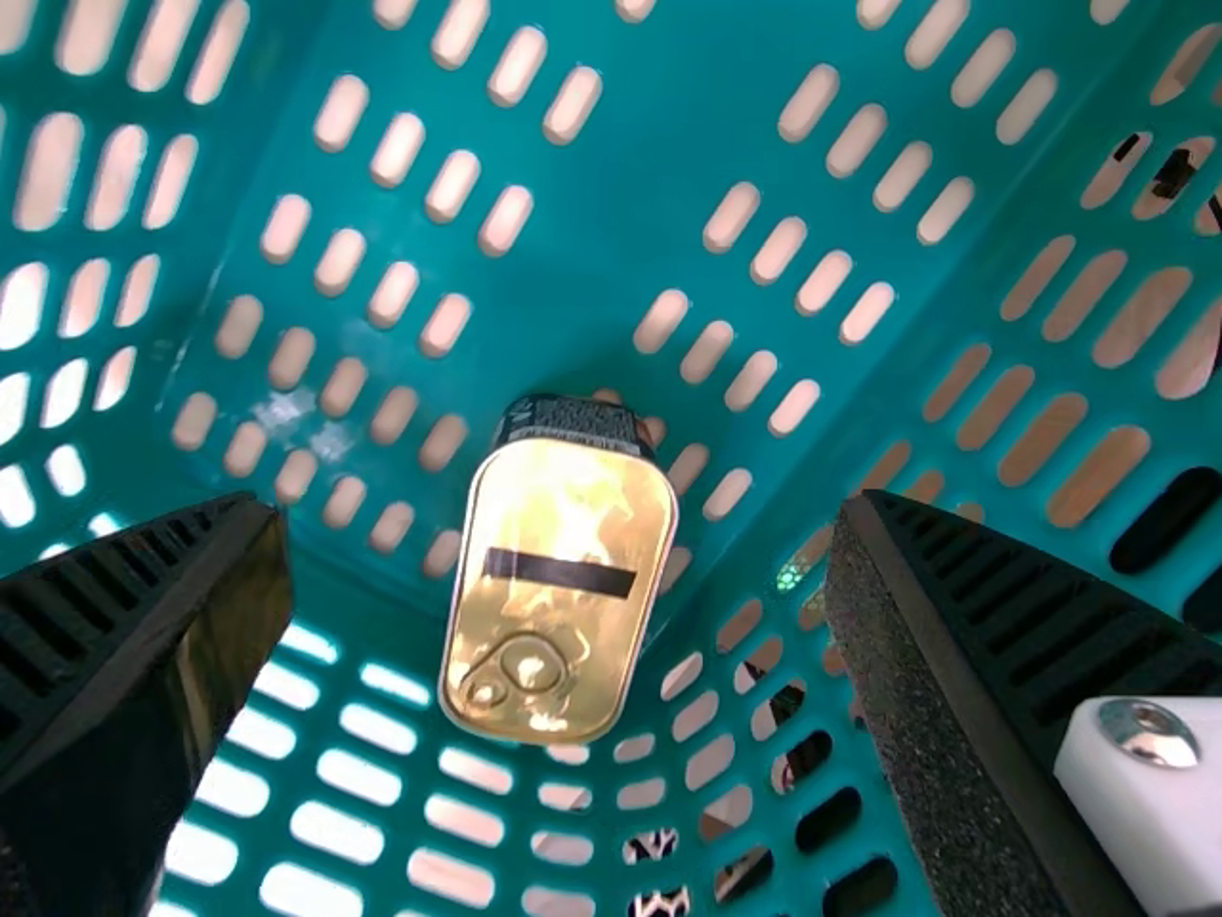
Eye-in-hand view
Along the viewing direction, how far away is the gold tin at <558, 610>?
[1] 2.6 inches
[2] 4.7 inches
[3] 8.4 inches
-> [3] 8.4 inches
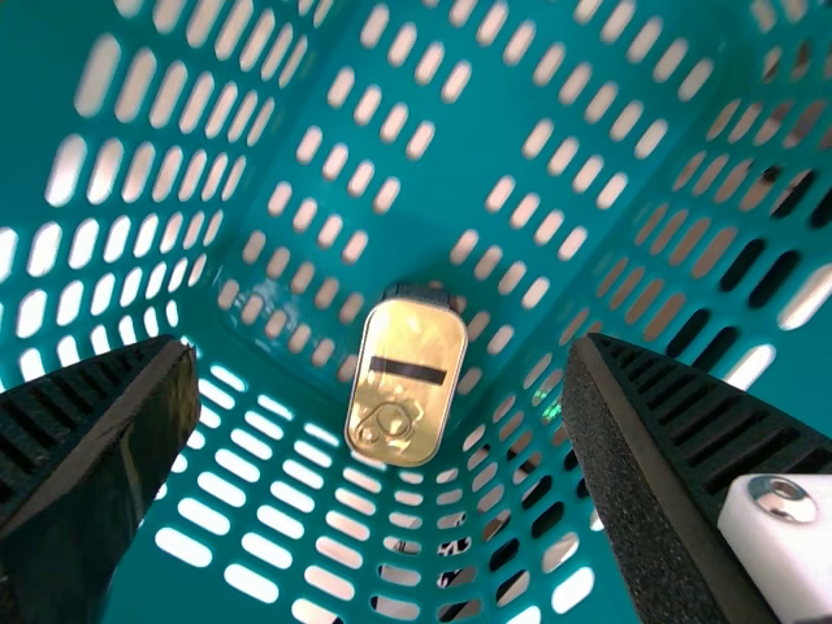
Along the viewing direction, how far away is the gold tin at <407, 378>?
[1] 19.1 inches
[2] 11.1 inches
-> [2] 11.1 inches
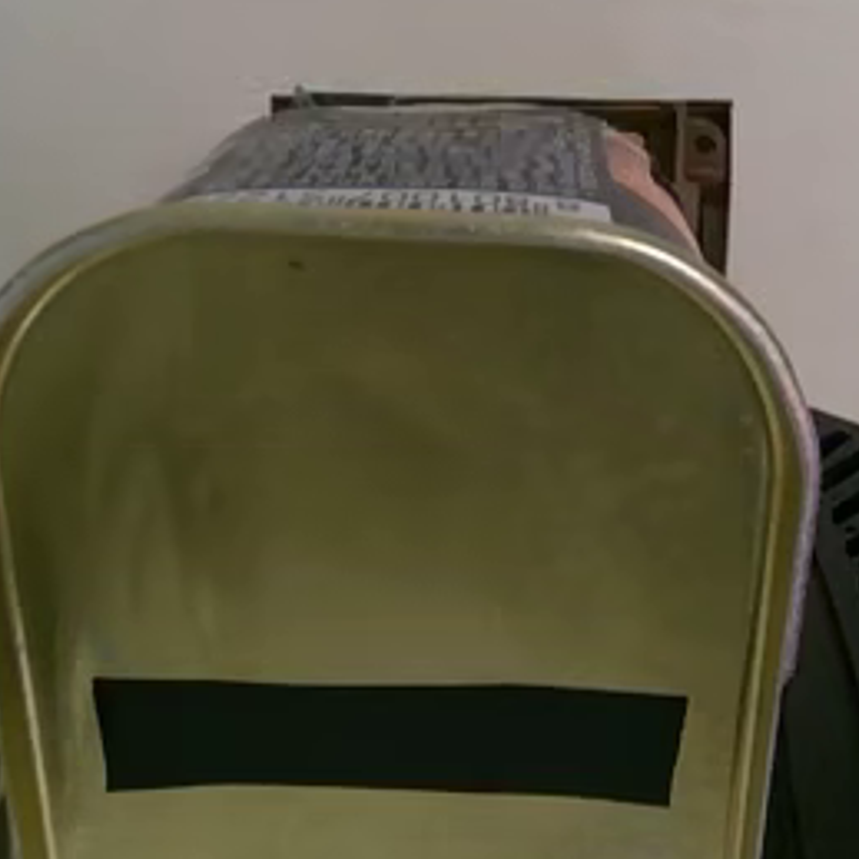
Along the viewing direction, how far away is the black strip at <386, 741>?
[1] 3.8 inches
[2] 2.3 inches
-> [1] 3.8 inches
